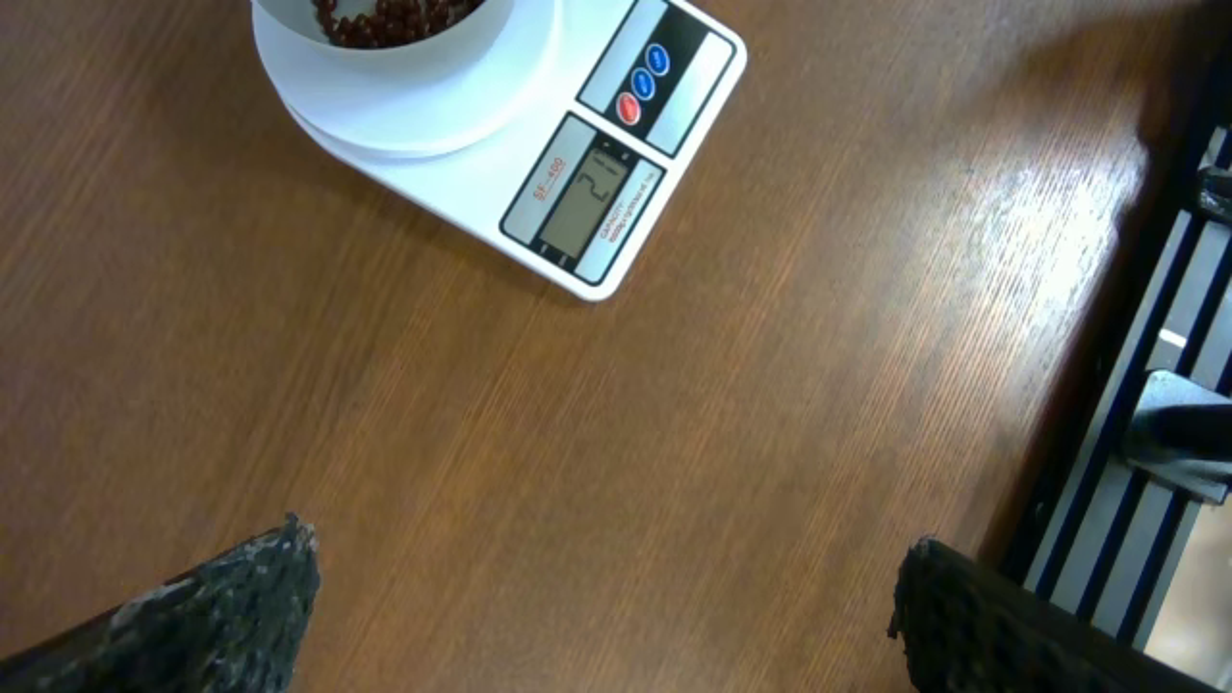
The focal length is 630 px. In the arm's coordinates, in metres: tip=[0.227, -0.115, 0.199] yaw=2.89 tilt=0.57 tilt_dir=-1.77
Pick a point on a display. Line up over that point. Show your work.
Display: at (591, 191)
Going straight down, the gripper lands at: (629, 466)
Gap right in the image ≈ -0.019 m
Gap up in the image ≈ 0.130 m
Image right, in the arm's axes = (cos(yaw), sin(yaw)) = (cos(2.89), sin(2.89)) = (-0.969, 0.249)
Image up, in the arm's axes = (-sin(yaw), cos(yaw)) = (-0.249, -0.969)
Move = gap right * image right + gap up * image up = -0.019 * (-0.969, 0.249) + 0.130 * (-0.249, -0.969) = (-0.014, -0.131) m
New position = tip + move = (0.227, -0.115) + (-0.014, -0.131) = (0.213, -0.246) m
Distance to move = sqrt((-0.014)^2 + (-0.131)^2) = 0.132 m
Already lined up (within 0.02 m)? 0.132 >= 0.02, so no
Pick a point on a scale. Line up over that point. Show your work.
Scale: at (532, 124)
Going straight down, the gripper lands at: (629, 466)
Gap right in the image ≈ -0.048 m
Gap up in the image ≈ 0.162 m
Image right, in the arm's axes = (cos(yaw), sin(yaw)) = (cos(2.89), sin(2.89)) = (-0.969, 0.249)
Image up, in the arm's axes = (-sin(yaw), cos(yaw)) = (-0.249, -0.969)
Move = gap right * image right + gap up * image up = -0.048 * (-0.969, 0.249) + 0.162 * (-0.249, -0.969) = (0.006, -0.169) m
New position = tip + move = (0.227, -0.115) + (0.006, -0.169) = (0.233, -0.284) m
Distance to move = sqrt(0.006^2 + (-0.169)^2) = 0.169 m
Already lined up (within 0.02 m)? 0.169 >= 0.02, so no
